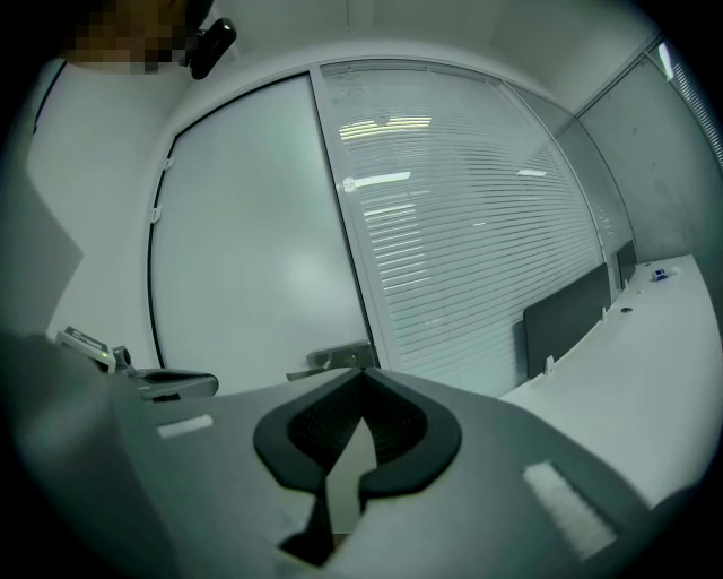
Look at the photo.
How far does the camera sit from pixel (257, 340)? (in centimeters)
42.7
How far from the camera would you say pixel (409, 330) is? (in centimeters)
42.2
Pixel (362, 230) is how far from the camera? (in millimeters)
421
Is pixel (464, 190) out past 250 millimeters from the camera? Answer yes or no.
Yes
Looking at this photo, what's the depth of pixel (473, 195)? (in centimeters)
44.7
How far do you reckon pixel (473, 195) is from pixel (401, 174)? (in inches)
9.4
